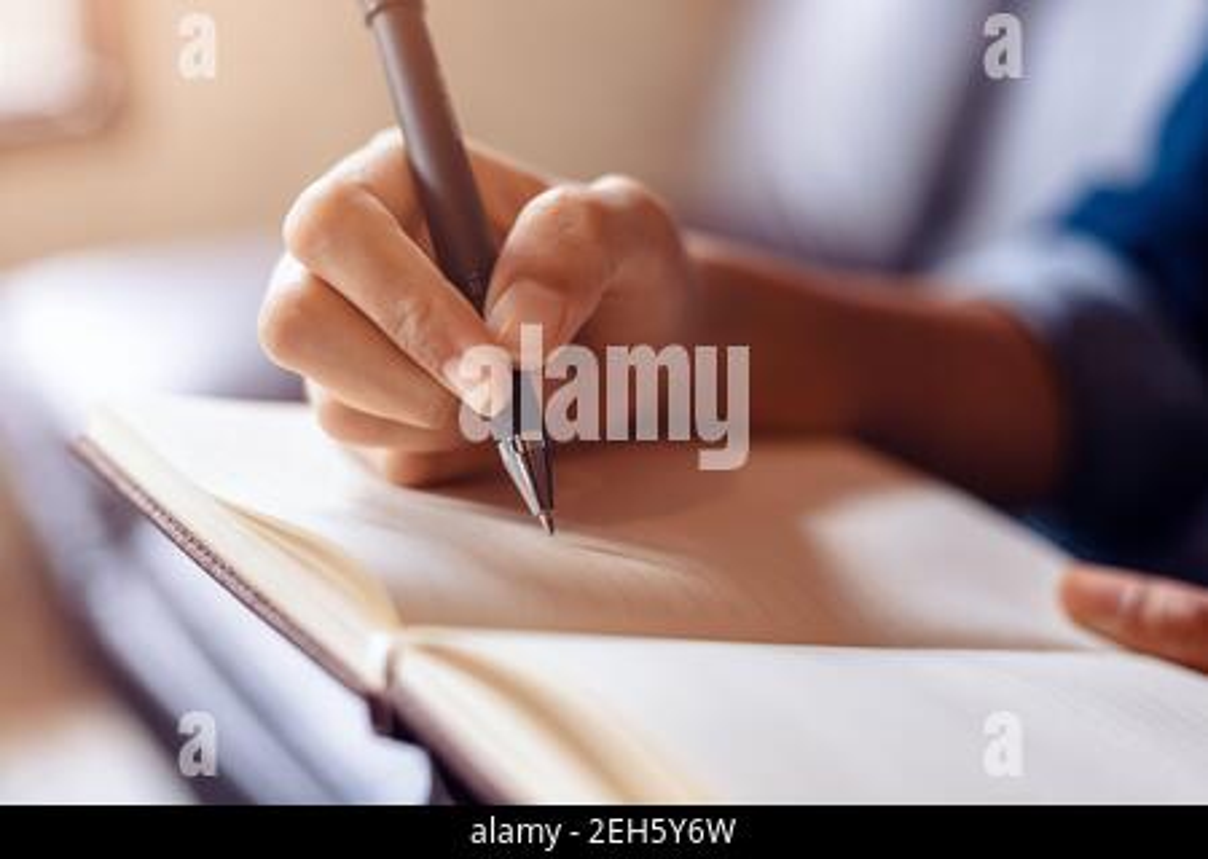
distance camera to the notebook cover at (x=234, y=583): 51.3 cm
